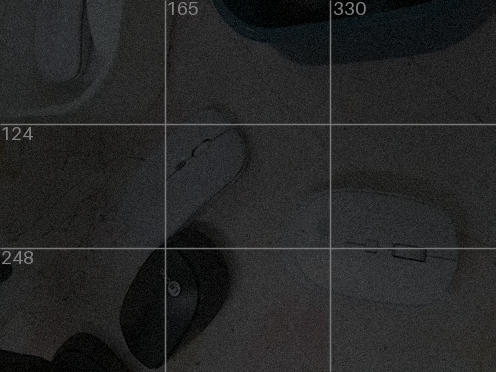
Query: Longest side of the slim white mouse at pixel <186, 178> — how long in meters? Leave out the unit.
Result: 0.11
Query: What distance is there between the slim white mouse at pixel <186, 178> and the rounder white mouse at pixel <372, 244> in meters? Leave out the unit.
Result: 0.13
